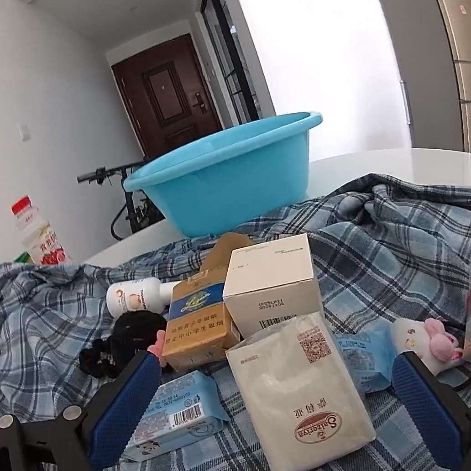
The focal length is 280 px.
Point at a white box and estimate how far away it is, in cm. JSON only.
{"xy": [272, 283], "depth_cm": 17.1}
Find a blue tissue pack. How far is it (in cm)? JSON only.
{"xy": [174, 415], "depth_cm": 15.1}
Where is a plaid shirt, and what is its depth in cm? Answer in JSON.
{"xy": [404, 255], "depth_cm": 22.6}
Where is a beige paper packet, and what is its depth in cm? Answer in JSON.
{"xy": [300, 392], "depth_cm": 12.7}
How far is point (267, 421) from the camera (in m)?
0.125
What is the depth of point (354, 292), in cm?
22.6
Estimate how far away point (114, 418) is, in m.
0.066
